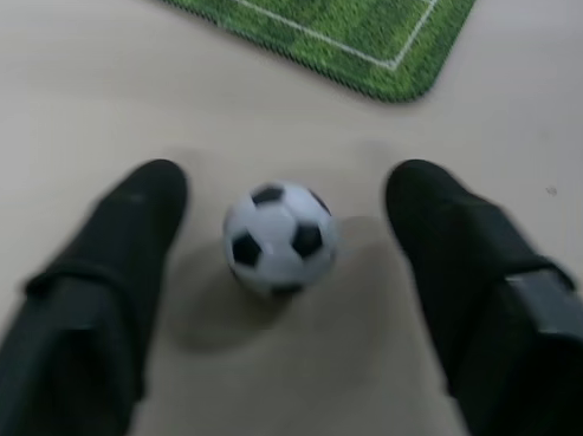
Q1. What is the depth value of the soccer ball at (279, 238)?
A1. 9.3 centimetres

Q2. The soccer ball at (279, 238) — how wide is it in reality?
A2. 2.4 centimetres

